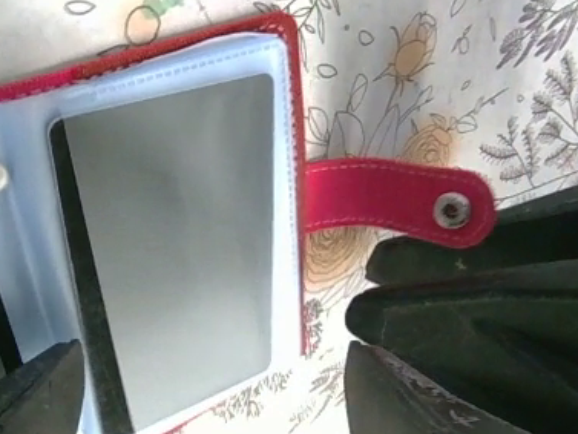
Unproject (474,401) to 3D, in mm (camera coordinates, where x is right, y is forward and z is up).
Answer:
(48, 173, -48)

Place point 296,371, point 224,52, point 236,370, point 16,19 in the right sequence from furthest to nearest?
point 296,371
point 236,370
point 224,52
point 16,19

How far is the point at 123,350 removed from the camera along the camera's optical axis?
15.4cm

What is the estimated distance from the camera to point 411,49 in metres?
0.201

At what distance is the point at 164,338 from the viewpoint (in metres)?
0.160

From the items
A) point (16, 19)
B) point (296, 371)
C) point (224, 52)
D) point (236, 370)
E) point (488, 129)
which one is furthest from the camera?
point (488, 129)

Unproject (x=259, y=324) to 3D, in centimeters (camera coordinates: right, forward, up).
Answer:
(-0.8, 18.3, -3.0)

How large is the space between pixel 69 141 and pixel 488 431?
0.300ft

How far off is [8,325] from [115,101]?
0.170 feet

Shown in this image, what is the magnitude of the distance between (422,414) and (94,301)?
0.257 feet

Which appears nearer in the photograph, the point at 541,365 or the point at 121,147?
the point at 121,147

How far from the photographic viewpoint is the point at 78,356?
0.451 ft

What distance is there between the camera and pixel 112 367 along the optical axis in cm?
15.3

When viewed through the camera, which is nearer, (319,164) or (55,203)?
(55,203)

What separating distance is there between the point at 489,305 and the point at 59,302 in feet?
0.330

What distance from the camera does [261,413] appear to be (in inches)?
8.34

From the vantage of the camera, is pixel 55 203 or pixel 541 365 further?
pixel 541 365

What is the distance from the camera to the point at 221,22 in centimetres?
15.3

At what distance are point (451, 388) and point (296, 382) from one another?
6.1 cm

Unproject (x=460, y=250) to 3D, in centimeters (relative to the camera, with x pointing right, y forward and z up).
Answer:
(4.9, 19.5, -1.0)

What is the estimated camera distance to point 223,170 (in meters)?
0.156

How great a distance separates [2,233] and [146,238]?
32mm

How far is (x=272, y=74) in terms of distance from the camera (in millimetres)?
158
